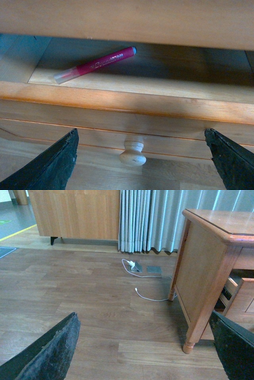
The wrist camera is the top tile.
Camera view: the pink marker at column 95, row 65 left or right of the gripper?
left

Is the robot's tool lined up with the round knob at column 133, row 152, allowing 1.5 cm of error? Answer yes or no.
no

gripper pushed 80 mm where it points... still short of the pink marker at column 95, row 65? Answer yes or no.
yes

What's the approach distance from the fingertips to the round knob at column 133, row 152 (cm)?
1.2 cm

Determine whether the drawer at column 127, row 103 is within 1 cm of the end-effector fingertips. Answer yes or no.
no

